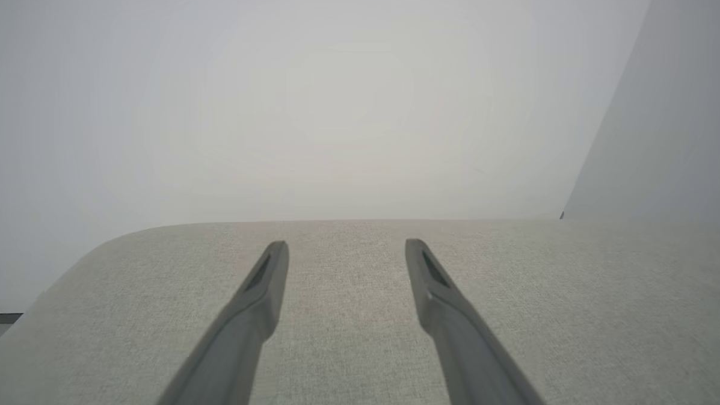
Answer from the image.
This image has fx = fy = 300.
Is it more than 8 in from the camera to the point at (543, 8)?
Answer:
yes
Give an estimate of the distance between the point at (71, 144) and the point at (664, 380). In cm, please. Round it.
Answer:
I get 83 cm.
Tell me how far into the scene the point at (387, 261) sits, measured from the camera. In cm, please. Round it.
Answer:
The depth is 33 cm.
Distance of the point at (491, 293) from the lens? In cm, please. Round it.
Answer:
Somewhere near 29 cm.
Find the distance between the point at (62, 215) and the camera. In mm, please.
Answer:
Its depth is about 543 mm.
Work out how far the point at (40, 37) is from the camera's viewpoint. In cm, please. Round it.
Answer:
That's 41 cm.
